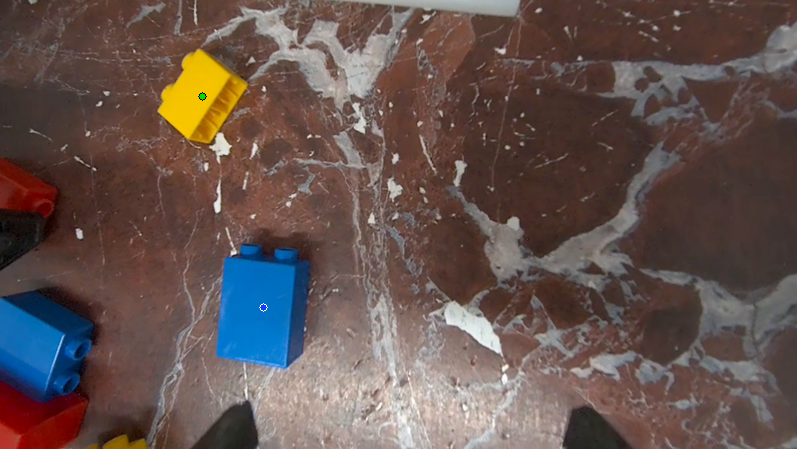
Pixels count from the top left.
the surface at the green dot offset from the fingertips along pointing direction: 0.12m
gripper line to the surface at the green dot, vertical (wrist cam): up 0.03m
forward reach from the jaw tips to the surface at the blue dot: 0.07m
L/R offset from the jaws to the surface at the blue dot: left 0.06m
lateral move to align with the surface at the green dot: left 0.08m
